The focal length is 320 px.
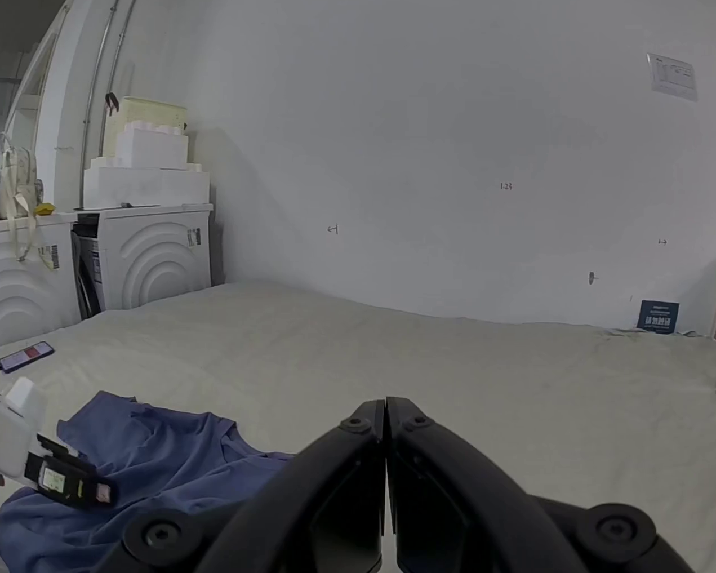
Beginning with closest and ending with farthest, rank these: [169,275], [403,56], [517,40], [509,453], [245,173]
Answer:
[509,453] < [517,40] < [403,56] < [169,275] < [245,173]

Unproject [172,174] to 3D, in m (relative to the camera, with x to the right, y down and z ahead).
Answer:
(-0.809, -0.459, 1.179)

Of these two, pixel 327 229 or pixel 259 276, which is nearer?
pixel 327 229

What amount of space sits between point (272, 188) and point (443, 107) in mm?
791

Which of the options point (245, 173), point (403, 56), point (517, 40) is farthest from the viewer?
point (245, 173)

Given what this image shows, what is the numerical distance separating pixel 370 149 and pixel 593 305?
100.3 cm

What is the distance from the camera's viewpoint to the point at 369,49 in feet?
3.402

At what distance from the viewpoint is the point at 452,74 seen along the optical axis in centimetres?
94.4

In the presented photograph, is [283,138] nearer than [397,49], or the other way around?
[397,49]

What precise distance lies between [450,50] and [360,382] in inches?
44.84

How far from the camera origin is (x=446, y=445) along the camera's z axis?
0.074 meters

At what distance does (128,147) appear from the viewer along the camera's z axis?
96.4cm

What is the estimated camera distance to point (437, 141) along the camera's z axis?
102.3 centimetres

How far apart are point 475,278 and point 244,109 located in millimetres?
1298

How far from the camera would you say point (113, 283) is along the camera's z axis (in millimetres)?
956

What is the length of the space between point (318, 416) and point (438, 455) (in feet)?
1.641

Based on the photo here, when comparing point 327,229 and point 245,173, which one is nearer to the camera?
point 327,229

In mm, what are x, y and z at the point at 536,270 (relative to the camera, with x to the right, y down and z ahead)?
(607, -47, 983)

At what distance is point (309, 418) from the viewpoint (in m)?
0.520

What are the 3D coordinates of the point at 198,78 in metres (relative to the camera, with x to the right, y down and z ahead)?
(-0.947, -1.150, 1.427)

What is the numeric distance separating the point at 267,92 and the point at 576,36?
1.315m

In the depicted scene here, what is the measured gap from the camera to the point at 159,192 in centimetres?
113.3

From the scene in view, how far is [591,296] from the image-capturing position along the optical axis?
91.8 centimetres
